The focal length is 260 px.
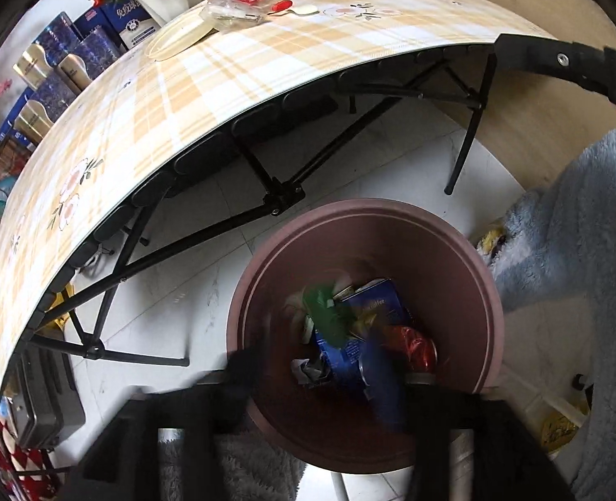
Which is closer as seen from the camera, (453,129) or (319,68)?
(319,68)

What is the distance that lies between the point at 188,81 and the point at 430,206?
0.62m

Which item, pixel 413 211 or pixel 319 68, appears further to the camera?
pixel 413 211

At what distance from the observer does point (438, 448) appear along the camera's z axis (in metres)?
0.04

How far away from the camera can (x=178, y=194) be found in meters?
0.76

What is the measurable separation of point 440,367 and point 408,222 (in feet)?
0.64

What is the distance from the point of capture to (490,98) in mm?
499

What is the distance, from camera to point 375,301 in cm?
34.3

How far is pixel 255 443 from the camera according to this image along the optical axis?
20.6 cm

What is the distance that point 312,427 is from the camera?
216mm

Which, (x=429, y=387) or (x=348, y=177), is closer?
(x=429, y=387)

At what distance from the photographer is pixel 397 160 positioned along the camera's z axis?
2.205ft

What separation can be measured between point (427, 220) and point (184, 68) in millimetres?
258

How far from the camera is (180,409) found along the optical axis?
0.06 m

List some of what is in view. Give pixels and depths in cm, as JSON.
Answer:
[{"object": "maroon trash bin", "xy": [462, 253], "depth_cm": 21.5}, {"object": "blue coffee box", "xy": [374, 303], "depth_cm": 34.2}]

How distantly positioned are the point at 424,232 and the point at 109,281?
13.51 inches

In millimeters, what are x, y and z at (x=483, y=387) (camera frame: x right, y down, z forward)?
(155, 119, 162)

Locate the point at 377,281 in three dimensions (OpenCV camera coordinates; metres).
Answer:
(0.105, 0.046, 0.375)
